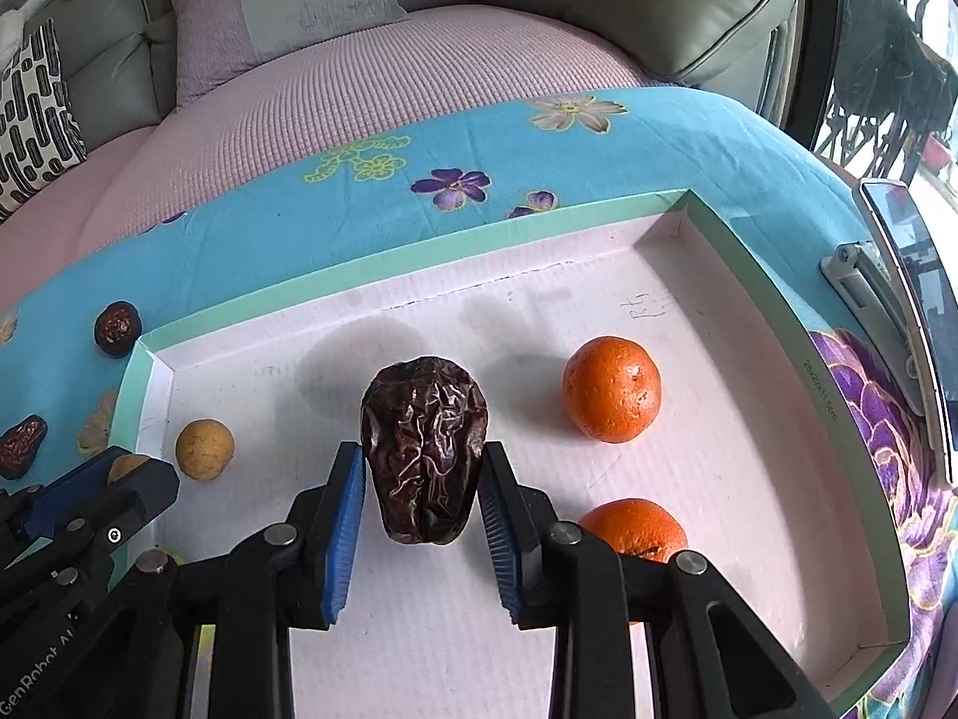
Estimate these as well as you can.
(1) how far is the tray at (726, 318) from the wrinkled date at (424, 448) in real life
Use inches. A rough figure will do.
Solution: 6 inches.
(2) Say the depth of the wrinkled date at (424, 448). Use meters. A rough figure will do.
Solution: 0.11 meters.
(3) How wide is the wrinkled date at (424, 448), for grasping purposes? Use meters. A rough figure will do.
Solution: 0.03 meters.
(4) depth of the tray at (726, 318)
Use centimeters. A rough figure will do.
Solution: 15 centimeters.
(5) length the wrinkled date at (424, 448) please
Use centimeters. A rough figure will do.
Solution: 5 centimeters.
